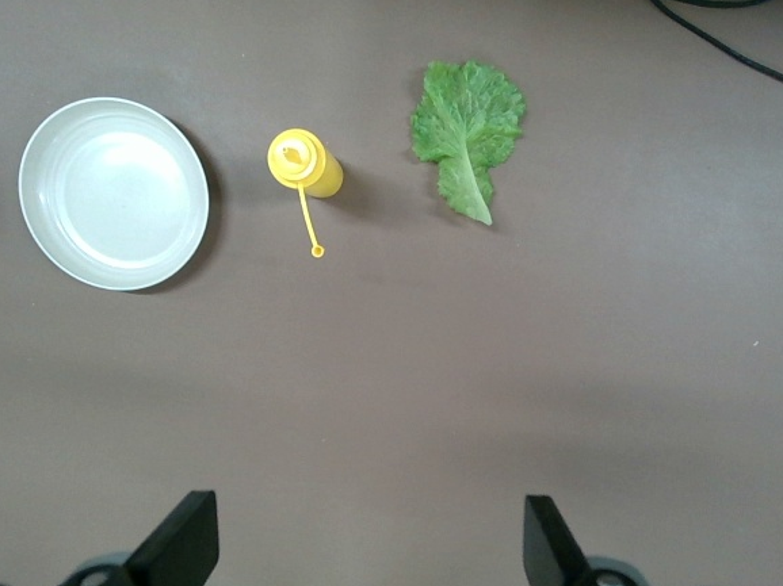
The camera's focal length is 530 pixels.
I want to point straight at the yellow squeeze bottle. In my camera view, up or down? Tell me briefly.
Move up in the image.
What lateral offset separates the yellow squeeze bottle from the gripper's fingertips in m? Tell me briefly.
Just about 0.073 m left.
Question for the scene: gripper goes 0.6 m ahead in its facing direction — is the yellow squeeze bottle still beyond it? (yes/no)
No
